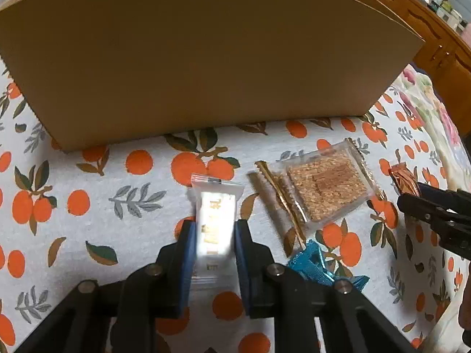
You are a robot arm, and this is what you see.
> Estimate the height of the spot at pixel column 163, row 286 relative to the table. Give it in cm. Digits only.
5.3
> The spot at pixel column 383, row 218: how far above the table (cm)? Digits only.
0.0
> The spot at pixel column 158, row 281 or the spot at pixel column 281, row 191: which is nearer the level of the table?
spot at pixel column 281, row 191
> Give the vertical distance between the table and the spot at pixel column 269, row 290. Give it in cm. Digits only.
6.0
